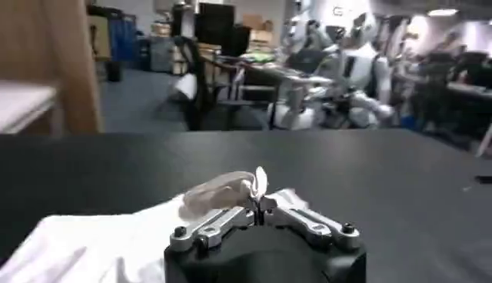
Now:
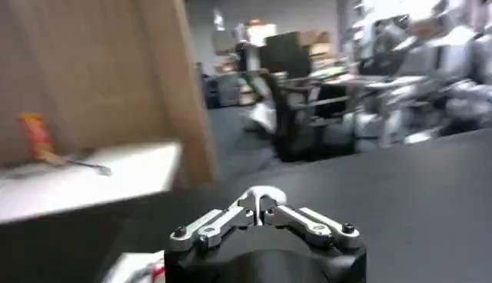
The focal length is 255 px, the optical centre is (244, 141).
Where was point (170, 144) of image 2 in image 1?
[45, 88]
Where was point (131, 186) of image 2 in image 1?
out of view
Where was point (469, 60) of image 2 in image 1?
[369, 74]
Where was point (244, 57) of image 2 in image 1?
[180, 20]
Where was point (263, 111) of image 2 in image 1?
[189, 82]
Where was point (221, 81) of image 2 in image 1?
[154, 42]
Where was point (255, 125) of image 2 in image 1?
[179, 96]
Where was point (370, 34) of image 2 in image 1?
[304, 32]
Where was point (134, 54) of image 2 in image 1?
out of view
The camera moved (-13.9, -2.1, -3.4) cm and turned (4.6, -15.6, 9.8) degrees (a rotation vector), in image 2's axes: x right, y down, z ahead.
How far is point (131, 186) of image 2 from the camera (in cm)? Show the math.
Match in image 1: out of view, so can't triangulate
Depth ≈ 73.9 cm
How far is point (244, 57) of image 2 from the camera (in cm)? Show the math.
Match in image 1: (180, 20)
Lens distortion: small
With the camera's turn undone = (180, 20) rotated by (-4.6, 15.6, -9.8) degrees = (235, 54)
Shift in x = 235 - 244 = -9 px, too small to triangulate
Depth ≈ 338.4 cm
